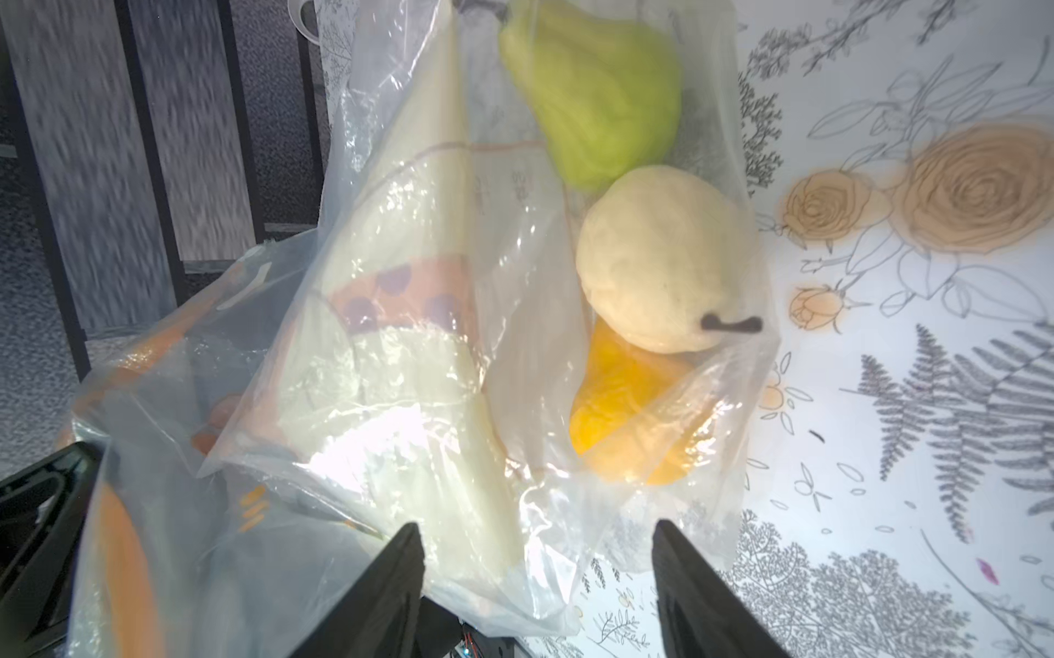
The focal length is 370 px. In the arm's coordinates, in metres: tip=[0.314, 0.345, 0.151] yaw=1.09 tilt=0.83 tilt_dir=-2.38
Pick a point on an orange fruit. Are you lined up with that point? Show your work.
Orange fruit: at (622, 416)
Where the gripper would land if it went straight down: (730, 394)
Offset right in the image ≈ -0.019 m
Offset up in the image ≈ 0.005 m (as if seen from straight overhead; perspective puts the point's pixel below the landing spot)
Image right, in the arm's axes = (cos(yaw), sin(yaw)) = (cos(1.09), sin(1.09)) = (0.462, 0.887)
Image up, in the arm's axes = (-sin(yaw), cos(yaw)) = (-0.887, 0.462)
Move = offset right * image right + offset up * image up = -0.019 * (0.462, 0.887) + 0.005 * (-0.887, 0.462) = (-0.013, -0.015) m
Target = tip + move = (0.314, 0.345) + (-0.013, -0.015) = (0.301, 0.330) m
Distance to move = sqrt((-0.013)^2 + (-0.015)^2) = 0.01985 m
Lined up (within 0.02 m)? 0.01985 < 0.02, so yes
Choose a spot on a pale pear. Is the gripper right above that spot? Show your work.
Pale pear: at (661, 262)
Where the gripper would land if it went straight down: (730, 394)
Offset right in the image ≈ -0.006 m
Offset up in the image ≈ 0.064 m
Image right, in the arm's axes = (cos(yaw), sin(yaw)) = (cos(1.09), sin(1.09)) = (0.462, 0.887)
Image up, in the arm's axes = (-sin(yaw), cos(yaw)) = (-0.887, 0.462)
Move = offset right * image right + offset up * image up = -0.006 * (0.462, 0.887) + 0.064 * (-0.887, 0.462) = (-0.060, 0.024) m
Target = tip + move = (0.314, 0.345) + (-0.060, 0.024) = (0.254, 0.369) m
Distance to move = sqrt((-0.060)^2 + 0.024^2) = 0.065 m
Lined up (within 0.02 m)? 0.065 >= 0.02, so no
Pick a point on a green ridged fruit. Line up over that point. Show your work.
Green ridged fruit: at (594, 97)
Where the gripper would land if it went straight down: (730, 394)
Offset right in the image ≈ -0.045 m
Offset up in the image ≈ 0.124 m
Image right, in the arm's axes = (cos(yaw), sin(yaw)) = (cos(1.09), sin(1.09)) = (0.462, 0.887)
Image up, in the arm's axes = (-sin(yaw), cos(yaw)) = (-0.887, 0.462)
Move = offset right * image right + offset up * image up = -0.045 * (0.462, 0.887) + 0.124 * (-0.887, 0.462) = (-0.131, 0.017) m
Target = tip + move = (0.314, 0.345) + (-0.131, 0.017) = (0.183, 0.362) m
Distance to move = sqrt((-0.131)^2 + 0.017^2) = 0.132 m
Lined up already (within 0.02 m)? 0.132 >= 0.02, so no
